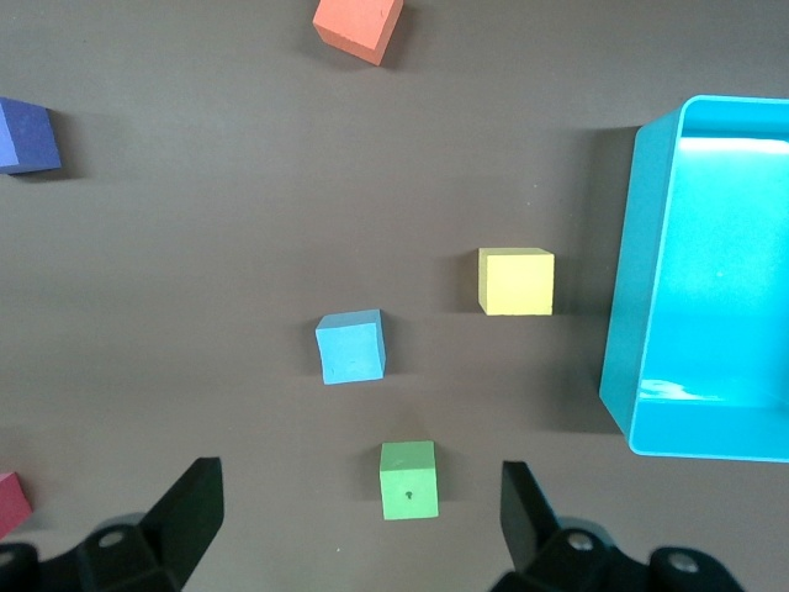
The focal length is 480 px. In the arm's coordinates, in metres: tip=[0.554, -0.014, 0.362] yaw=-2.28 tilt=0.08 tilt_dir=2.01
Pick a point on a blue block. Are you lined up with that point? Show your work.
Blue block: at (349, 336)
Spot straight below the gripper: (395, 289)
Gap right in the image ≈ -0.045 m
Gap up in the image ≈ -0.036 m
Image right, in the arm's axes = (cos(yaw), sin(yaw)) = (cos(-2.28), sin(-2.28)) = (-0.651, -0.759)
Image up, in the arm's axes = (-sin(yaw), cos(yaw)) = (0.759, -0.651)
Move = gap right × image right + gap up × image up = -0.045 × (-0.651, -0.759) + (-0.036) × (0.759, -0.651) = (0.002, 0.058) m
New position = tip + move = (0.554, -0.014) + (0.002, 0.058) = (0.556, 0.044) m
Length of the move = √(0.002² + 0.058²) = 0.058 m
Lined up (within 0.02 m)? 0.058 ≥ 0.02, so no
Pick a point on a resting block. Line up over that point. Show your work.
Resting block: at (409, 486)
Spot straight below the gripper: (395, 289)
Gap right in the image ≈ 0.015 m
Gap up in the image ≈ -0.209 m
Image right, in the arm's axes = (cos(yaw), sin(yaw)) = (cos(-2.28), sin(-2.28)) = (-0.651, -0.759)
Image up, in the arm's axes = (-sin(yaw), cos(yaw)) = (0.759, -0.651)
Move = gap right × image right + gap up × image up = 0.015 × (-0.651, -0.759) + (-0.209) × (0.759, -0.651) = (-0.168, 0.125) m
New position = tip + move = (0.554, -0.014) + (-0.168, 0.125) = (0.386, 0.111) m
Length of the move = √((-0.168)² + 0.125²) = 0.209 m
Lined up to begin with (within 0.02 m)? 0.209 ≥ 0.02, so no
